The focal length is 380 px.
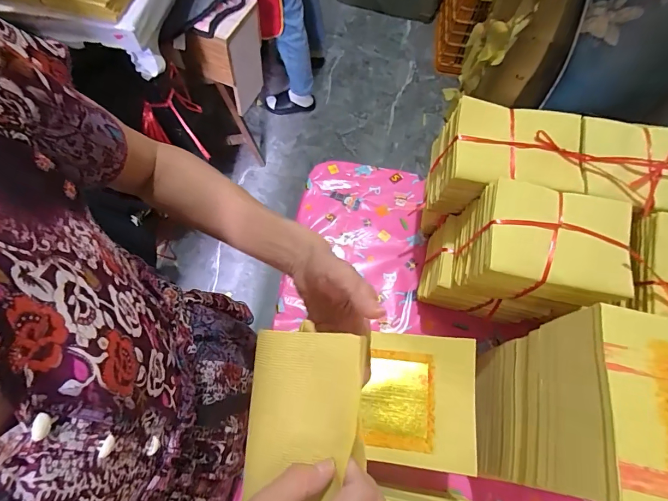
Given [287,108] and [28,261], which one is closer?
[28,261]

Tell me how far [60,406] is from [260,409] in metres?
0.135

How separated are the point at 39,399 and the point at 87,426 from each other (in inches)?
1.36

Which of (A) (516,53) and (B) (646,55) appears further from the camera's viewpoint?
(A) (516,53)

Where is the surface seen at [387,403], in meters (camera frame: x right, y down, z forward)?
(0.067, 0.194, 0.483)

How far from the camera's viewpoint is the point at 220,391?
0.442 meters

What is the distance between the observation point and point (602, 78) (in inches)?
42.50

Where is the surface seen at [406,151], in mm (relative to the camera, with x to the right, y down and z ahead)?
(312, -425, 1644)

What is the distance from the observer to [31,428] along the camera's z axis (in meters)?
0.191

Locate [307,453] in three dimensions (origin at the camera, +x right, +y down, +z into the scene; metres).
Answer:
(-0.019, 0.147, 0.276)

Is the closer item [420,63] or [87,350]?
[87,350]

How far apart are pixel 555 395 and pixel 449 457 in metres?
0.146

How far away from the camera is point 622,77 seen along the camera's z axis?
1052 millimetres

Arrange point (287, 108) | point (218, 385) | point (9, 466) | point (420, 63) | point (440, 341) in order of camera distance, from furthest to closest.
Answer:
point (420, 63), point (287, 108), point (440, 341), point (218, 385), point (9, 466)

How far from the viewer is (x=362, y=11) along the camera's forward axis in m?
1.979

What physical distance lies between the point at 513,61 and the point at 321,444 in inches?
52.14

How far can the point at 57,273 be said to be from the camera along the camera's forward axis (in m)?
0.208

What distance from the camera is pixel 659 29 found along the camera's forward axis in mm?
909

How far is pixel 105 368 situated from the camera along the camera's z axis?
225 millimetres

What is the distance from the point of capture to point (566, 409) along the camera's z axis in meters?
0.367

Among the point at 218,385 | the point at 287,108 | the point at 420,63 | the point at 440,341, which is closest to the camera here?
the point at 218,385

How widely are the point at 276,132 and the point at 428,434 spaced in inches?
60.26

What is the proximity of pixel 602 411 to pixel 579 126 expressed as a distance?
0.367 meters
